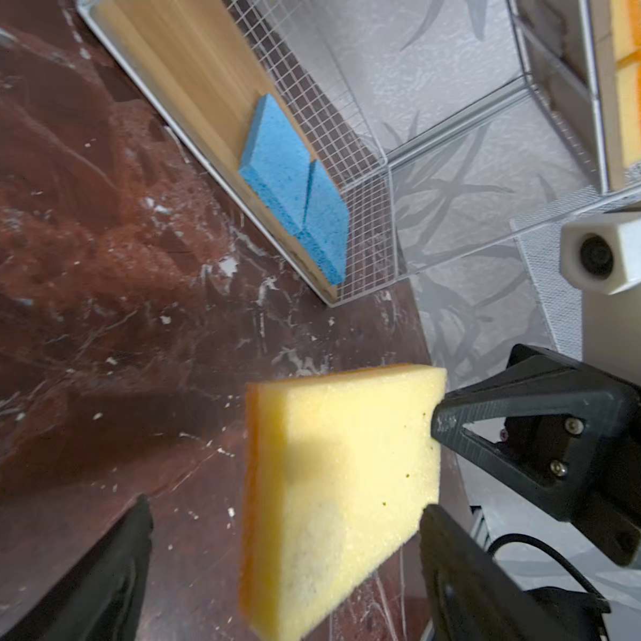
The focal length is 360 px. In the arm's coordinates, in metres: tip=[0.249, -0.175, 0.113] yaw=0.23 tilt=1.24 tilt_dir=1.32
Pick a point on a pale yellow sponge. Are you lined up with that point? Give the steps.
Pale yellow sponge: at (342, 482)
Spot straight below the gripper: (257, 527)
Gap right in the image ≈ 0.031 m
Gap up in the image ≈ 0.013 m
Image right, in the arm's axes = (cos(yaw), sin(yaw)) = (cos(0.23), sin(0.23)) = (0.974, 0.228)
Image up, in the arm's axes = (-sin(yaw), cos(yaw)) = (-0.228, 0.974)
Move = gap right * image right + gap up * image up = 0.031 * (0.974, 0.228) + 0.013 * (-0.228, 0.974) = (0.027, 0.020) m
New position = tip + move = (0.249, -0.175) + (0.027, 0.020) = (0.276, -0.155) m
Length of the move = sqrt(0.027^2 + 0.020^2) = 0.034 m
Lined up (within 0.02 m)? 0.034 >= 0.02, so no
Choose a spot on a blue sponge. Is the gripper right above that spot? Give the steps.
Blue sponge: at (274, 158)
Spot straight below the gripper: (257, 527)
Gap right in the image ≈ 0.082 m
Gap up in the image ≈ 0.279 m
Image right, in the arm's axes = (cos(yaw), sin(yaw)) = (cos(0.23), sin(0.23)) = (0.974, 0.228)
Image up, in the arm's axes = (-sin(yaw), cos(yaw)) = (-0.228, 0.974)
Move = gap right * image right + gap up * image up = 0.082 * (0.974, 0.228) + 0.279 * (-0.228, 0.974) = (0.016, 0.290) m
New position = tip + move = (0.249, -0.175) + (0.016, 0.290) = (0.265, 0.115) m
Length of the move = sqrt(0.016^2 + 0.290^2) = 0.290 m
Lined up (within 0.02 m)? 0.290 >= 0.02, so no
